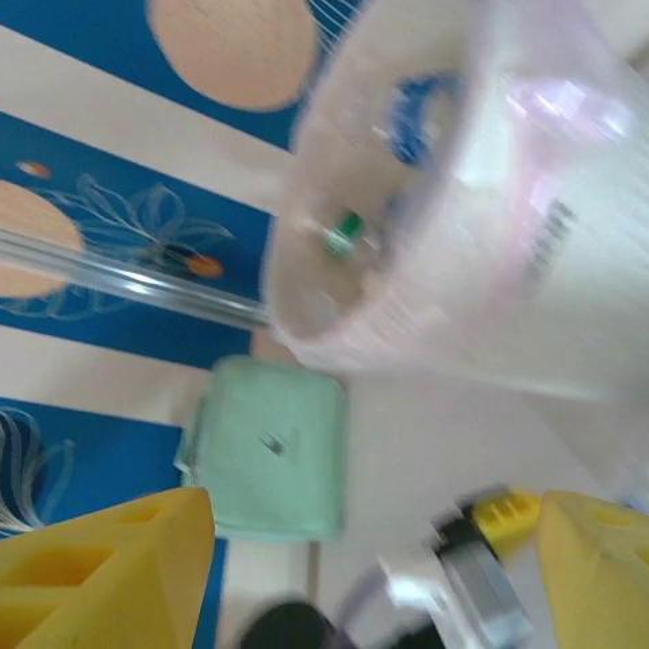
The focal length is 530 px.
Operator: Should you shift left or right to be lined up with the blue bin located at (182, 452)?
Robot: This image doesn't seem to have a blue bin in it.
